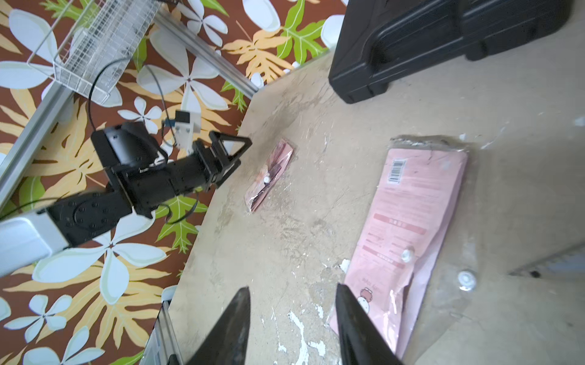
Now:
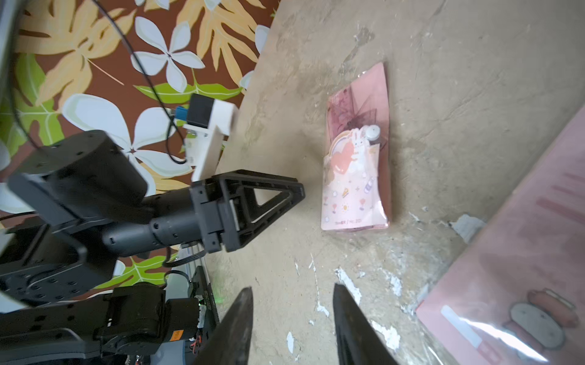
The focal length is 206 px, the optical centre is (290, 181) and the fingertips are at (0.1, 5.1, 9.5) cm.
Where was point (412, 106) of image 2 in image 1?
[318, 200]
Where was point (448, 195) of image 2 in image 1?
[337, 250]
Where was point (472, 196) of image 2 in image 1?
[346, 248]
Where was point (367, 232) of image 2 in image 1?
[303, 282]
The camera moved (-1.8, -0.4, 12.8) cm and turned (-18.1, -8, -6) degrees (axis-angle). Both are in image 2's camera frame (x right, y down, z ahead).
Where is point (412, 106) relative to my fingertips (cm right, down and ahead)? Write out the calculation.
Match in image 1: (318, 200)
Lens distortion: small
Without the rotation = (318, 200) rotated by (18.1, 8, 6) degrees = (350, 138)
Disparity in x = 350 - 412 = -62 px
Pixels from centre = 350 - 290 = 60 px
Depth = (focal length × move right - pixels from centre × move ahead) / disparity = (206 × (-1.8) - 60 × 12.8) / (-62) = (-370.8 - 768) / (-62) = -1138.8 / (-62) = 18.4 cm
Right of the camera ≈ 10.9 cm
Down from the camera ≈ -6.3 cm
Offset = (right, down, depth) - fingertips = (10.9, -6.3, 18.4) - (0.1, 5.1, 9.5) = (10.8, -11.4, 8.9) cm
If I closed now, would that point be between the fingertips? no
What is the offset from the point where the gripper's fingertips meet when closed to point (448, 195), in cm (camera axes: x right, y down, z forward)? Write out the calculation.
Match in image 1: (337, 250)
Lens distortion: small
Without the rotation = (337, 250) rotated by (18.1, 8, 6) degrees = (361, 190)
Disparity in x = 361 - 448 = -87 px
Pixels from centre = 361 - 290 = 71 px
Depth = (focal length × move right - pixels from centre × move ahead) / disparity = (206 × (-1.8) - 71 × 12.8) / (-87) = (-370.8 - 908.8) / (-87) = -1279.6 / (-87) = 14.7 cm
Right of the camera = (x - centre x) × depth / focal length = (448 - 290) × 14.7 / 206 = 11.3 cm
Down from the camera = (y - centre y) × depth / focal length = (195 - 181) × 14.7 / 206 = 1.0 cm
Offset = (right, down, depth) - fingertips = (11.3, 1.0, 14.7) - (0.1, 5.1, 9.5) = (11.2, -4.1, 5.2) cm
If I closed now, would that point be between the fingertips? no
